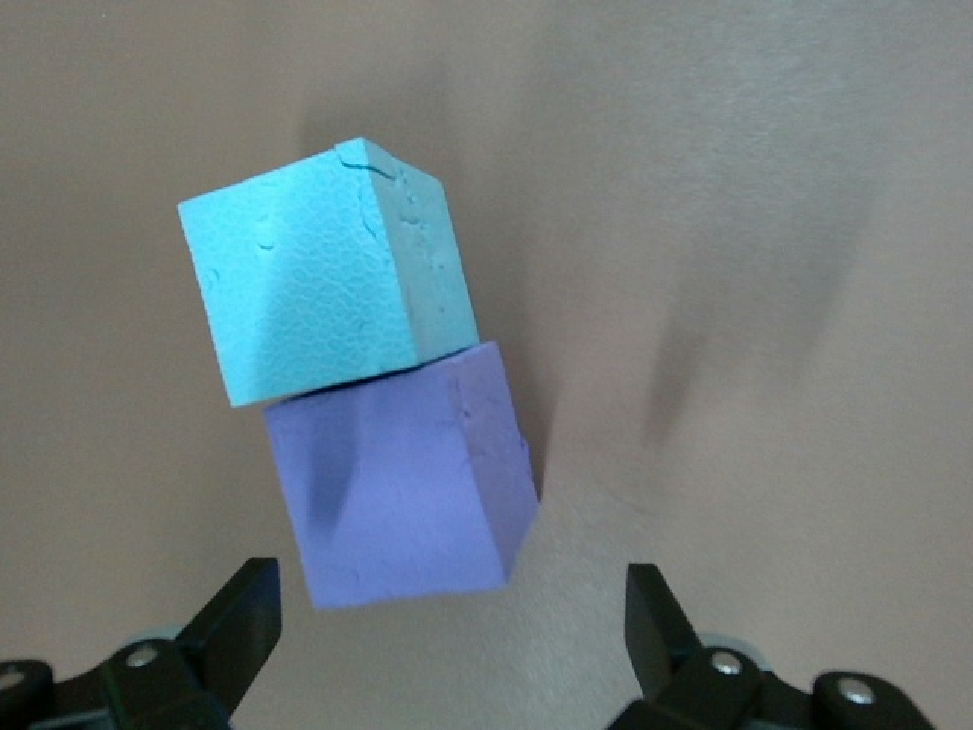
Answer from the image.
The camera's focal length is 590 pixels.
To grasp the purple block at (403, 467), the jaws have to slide left.
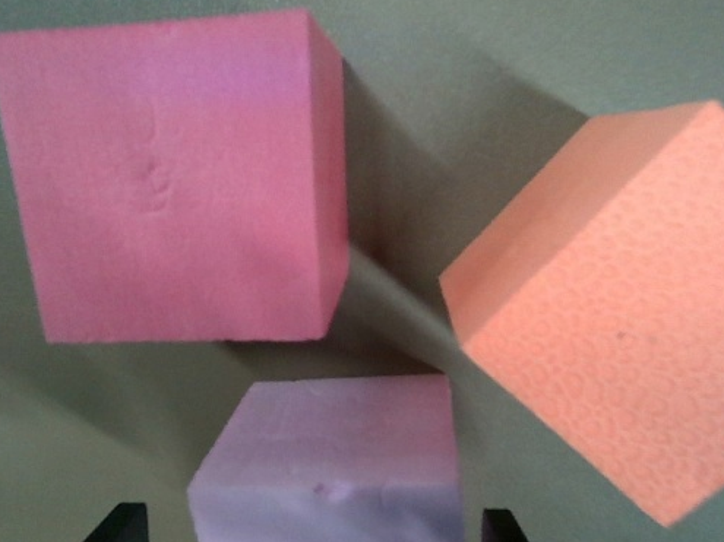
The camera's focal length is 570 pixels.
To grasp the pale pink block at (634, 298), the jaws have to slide right.
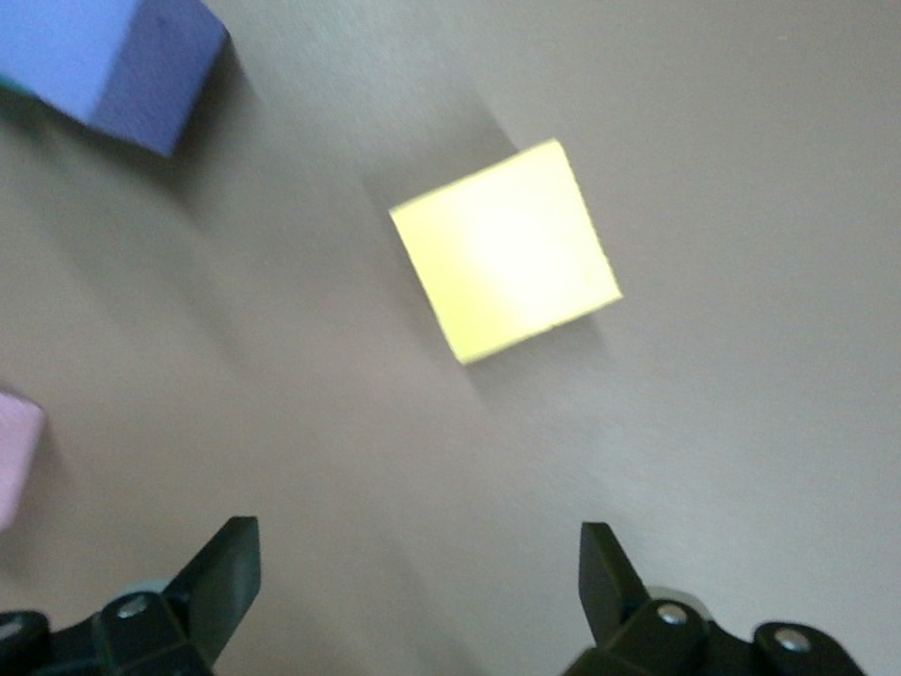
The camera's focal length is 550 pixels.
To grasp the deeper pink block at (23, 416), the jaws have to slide left.
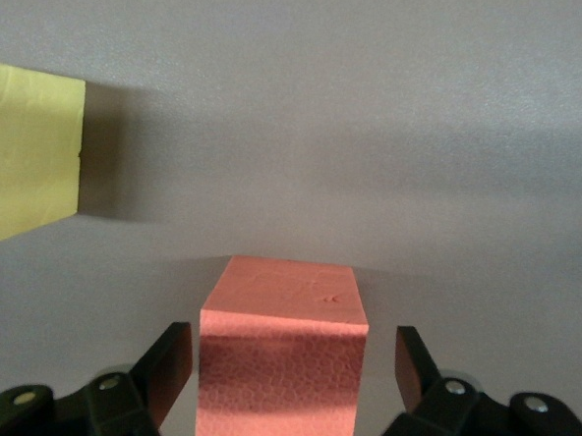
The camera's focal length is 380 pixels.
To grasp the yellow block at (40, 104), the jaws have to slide left.
